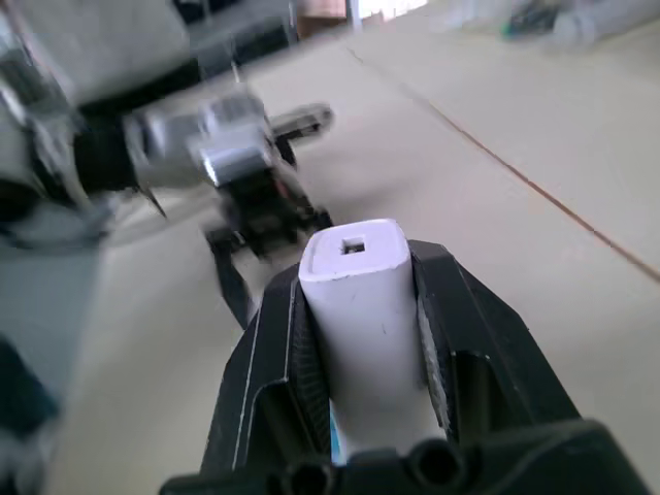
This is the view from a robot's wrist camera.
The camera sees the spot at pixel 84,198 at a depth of 32.1 cm.
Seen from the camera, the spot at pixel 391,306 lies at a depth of 7.5 cm.
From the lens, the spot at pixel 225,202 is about 28.4 cm away.
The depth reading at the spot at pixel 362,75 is 56.3 cm.
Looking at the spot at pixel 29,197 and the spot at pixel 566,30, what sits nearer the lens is the spot at pixel 29,197.
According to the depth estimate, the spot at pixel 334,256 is 8.1 cm from the camera.
